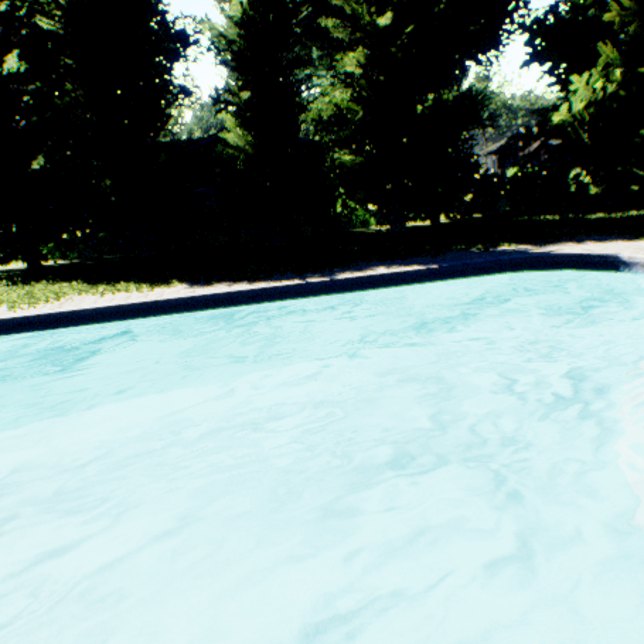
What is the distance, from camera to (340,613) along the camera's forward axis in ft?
15.8

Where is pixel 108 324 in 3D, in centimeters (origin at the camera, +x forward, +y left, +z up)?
(981, 483, -10)

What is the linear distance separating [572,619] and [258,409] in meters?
6.64

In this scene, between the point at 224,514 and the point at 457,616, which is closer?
the point at 457,616

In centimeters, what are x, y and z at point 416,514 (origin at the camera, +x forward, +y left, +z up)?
(623, -129, -271)

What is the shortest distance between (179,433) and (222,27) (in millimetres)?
13967

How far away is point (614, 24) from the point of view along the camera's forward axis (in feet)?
43.8

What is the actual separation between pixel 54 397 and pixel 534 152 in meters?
16.4

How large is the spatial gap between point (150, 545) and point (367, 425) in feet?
14.4

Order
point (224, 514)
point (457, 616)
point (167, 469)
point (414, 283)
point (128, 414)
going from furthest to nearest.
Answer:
point (414, 283)
point (128, 414)
point (167, 469)
point (224, 514)
point (457, 616)

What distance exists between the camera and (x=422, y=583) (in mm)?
5114

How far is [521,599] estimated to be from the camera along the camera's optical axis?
4841mm

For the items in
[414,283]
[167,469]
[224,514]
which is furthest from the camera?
[414,283]

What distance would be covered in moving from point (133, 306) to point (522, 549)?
8514 millimetres

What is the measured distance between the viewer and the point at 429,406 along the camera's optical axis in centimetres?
916

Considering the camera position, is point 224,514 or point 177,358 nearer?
point 224,514

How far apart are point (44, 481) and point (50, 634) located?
3.75m

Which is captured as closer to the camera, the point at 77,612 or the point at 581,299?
the point at 77,612

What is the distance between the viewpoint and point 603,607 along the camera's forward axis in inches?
185

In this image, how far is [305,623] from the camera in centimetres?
471

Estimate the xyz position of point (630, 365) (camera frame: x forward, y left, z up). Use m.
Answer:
(10.02, -6.37, -0.99)

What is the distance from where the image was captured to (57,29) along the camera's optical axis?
1525 centimetres

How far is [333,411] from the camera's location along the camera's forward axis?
30.8 ft
